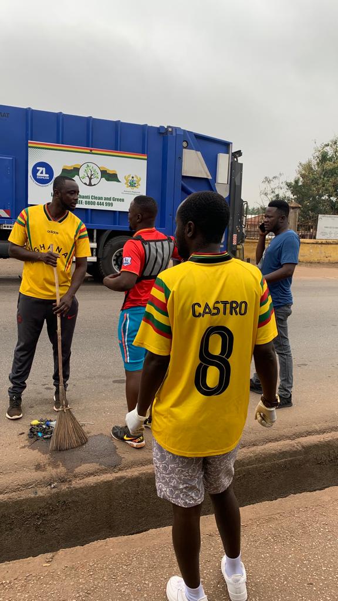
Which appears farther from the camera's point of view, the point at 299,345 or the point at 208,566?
the point at 299,345

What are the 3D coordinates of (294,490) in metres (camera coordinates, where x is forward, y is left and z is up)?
(3.24, -0.90, -1.36)

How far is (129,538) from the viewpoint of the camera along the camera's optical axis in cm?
250

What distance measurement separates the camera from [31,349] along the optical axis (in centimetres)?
347

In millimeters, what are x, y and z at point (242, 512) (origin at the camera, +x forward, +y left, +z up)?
(2779, -453, -1305)

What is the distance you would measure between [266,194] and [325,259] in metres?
8.89

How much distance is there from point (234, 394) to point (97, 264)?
30.8 feet

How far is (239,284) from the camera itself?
1.69 m

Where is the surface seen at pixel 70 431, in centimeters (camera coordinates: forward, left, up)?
(309, 68, -89)

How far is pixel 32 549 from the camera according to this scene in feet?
8.59

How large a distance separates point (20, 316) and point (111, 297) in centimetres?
581

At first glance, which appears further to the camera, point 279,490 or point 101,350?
point 101,350

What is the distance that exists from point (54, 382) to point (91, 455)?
3.16ft

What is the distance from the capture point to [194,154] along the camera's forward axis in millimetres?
10695

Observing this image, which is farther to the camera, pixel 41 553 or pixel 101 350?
pixel 101 350

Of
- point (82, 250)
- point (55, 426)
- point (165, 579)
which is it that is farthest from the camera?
point (82, 250)

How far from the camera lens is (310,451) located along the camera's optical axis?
333 centimetres

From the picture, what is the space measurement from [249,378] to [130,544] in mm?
1254

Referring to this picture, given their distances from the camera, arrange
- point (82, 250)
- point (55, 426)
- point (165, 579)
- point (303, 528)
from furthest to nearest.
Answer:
point (82, 250)
point (55, 426)
point (303, 528)
point (165, 579)

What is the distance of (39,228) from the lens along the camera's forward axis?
133 inches

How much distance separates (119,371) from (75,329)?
1946mm

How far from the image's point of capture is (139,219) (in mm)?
3082

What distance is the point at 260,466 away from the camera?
315 centimetres
